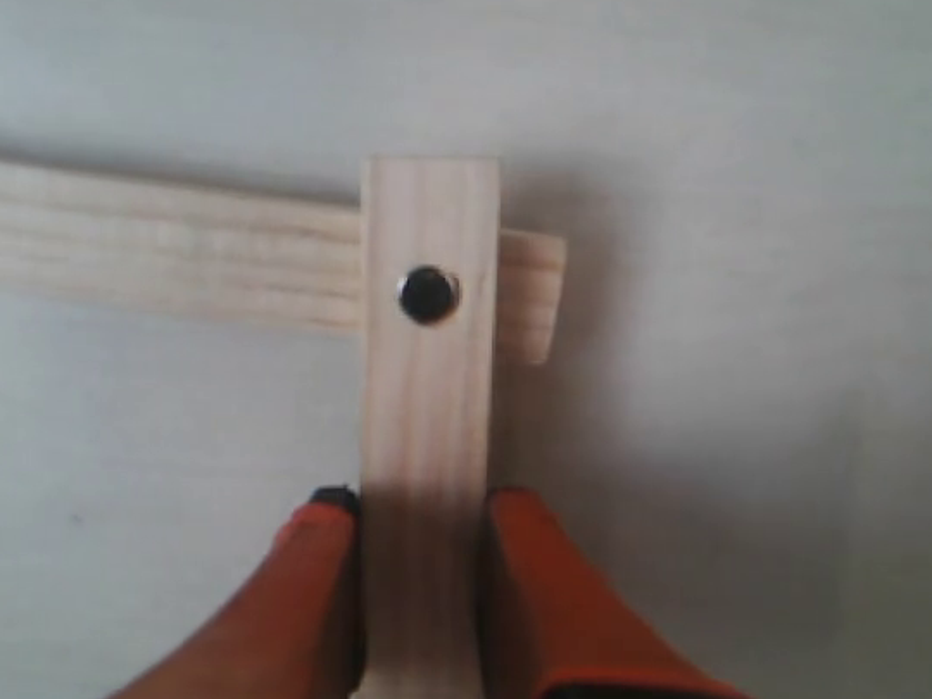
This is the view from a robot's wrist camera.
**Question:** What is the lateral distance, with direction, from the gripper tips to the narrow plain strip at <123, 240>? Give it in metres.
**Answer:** 0.043 to the left

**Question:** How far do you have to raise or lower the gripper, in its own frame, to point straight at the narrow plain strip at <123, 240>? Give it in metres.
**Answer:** 0.041 up

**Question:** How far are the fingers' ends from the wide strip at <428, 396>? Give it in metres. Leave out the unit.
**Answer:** 0.027

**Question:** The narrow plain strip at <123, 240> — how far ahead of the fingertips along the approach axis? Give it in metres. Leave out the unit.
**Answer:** 0.017

